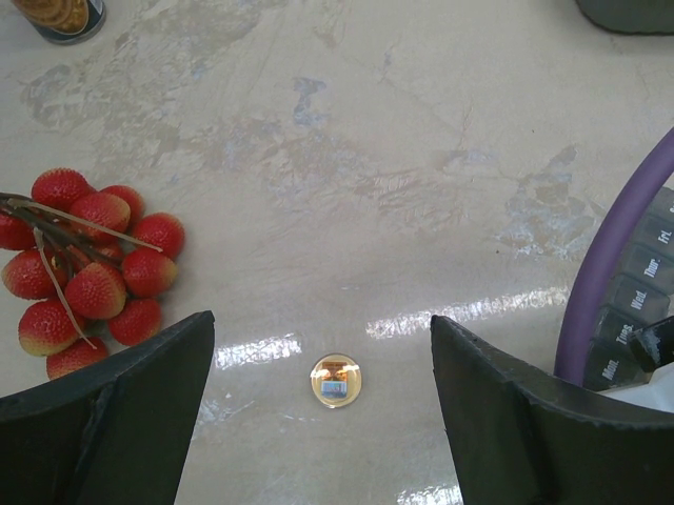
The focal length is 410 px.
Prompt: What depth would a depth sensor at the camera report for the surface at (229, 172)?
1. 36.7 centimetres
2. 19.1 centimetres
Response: 1.

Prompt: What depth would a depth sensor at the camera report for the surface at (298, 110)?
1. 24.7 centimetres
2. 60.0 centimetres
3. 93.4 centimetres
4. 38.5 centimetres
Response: 4.

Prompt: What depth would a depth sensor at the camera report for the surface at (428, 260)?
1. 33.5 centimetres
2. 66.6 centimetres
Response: 1.

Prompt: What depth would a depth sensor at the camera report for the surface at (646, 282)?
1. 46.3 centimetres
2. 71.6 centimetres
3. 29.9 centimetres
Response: 3.

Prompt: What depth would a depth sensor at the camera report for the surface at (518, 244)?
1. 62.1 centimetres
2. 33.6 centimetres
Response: 2.

